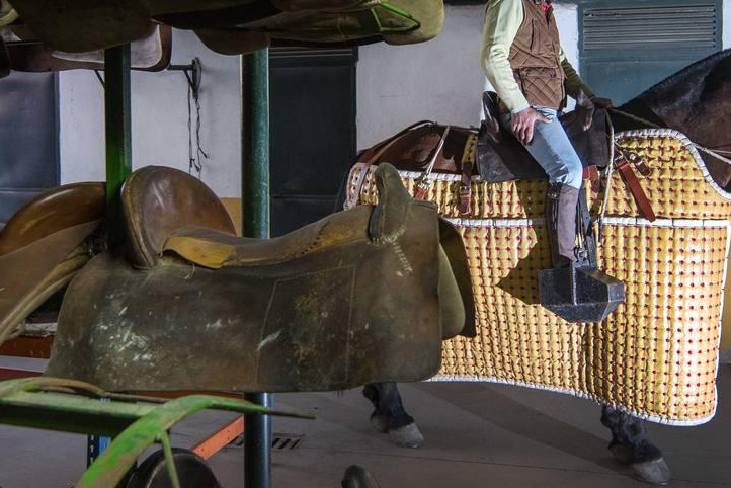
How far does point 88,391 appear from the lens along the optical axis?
44.9 inches

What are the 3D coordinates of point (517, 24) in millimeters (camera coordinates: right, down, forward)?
(588, -845, 2959)

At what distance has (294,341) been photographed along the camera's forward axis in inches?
50.2

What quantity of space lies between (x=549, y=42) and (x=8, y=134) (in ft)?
15.1

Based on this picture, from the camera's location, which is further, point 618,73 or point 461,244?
point 618,73

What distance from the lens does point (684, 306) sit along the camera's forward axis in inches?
115

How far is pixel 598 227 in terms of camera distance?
118 inches

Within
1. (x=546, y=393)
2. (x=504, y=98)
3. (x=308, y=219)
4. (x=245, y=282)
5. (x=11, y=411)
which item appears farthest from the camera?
(x=308, y=219)

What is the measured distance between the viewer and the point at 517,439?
3554 millimetres

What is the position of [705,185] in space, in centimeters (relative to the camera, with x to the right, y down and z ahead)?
(128, -22, 289)

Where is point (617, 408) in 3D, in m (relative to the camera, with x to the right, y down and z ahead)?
(1.01, 0.66, 3.17)

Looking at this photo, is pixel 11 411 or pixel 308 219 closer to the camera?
pixel 11 411

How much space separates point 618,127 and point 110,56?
2.24m

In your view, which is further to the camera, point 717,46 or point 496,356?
point 717,46

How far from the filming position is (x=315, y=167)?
211 inches

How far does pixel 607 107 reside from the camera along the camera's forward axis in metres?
3.13

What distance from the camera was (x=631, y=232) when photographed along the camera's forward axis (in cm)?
297

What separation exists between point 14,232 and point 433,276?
2.47ft

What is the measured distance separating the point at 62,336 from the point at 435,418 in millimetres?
2781

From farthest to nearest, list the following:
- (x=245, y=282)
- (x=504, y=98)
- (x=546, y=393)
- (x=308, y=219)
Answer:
(x=308, y=219), (x=546, y=393), (x=504, y=98), (x=245, y=282)

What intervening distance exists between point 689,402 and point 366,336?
7.04 ft

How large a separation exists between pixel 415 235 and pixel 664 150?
1935 mm

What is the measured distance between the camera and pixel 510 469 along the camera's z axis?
320cm
